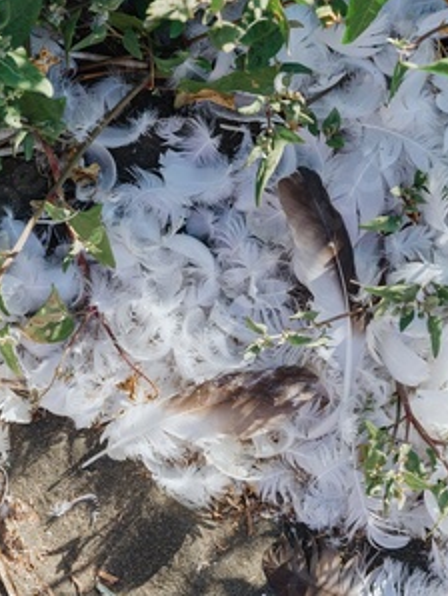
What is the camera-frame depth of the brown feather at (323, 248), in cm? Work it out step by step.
Edges: (312, 169), (348, 311)
Actual span across the view ≈ 6.6 cm
Apparent span = sqrt((348 - 312)^2 + (311 - 169)^2) = 146 px
Focal length ≈ 2020 px
Distance = focal length * actual span / apparent span = 2020 * 6.6 / 146 = 91.3 cm
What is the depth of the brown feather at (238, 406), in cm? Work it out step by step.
Edges: (173, 413), (305, 366)
Actual span across the view ≈ 6.5 cm
Apparent span = sqrt((305 - 173)^2 + (413 - 366)^2) = 140 px
Distance = focal length * actual span / apparent span = 2020 * 6.5 / 140 = 93.8 cm
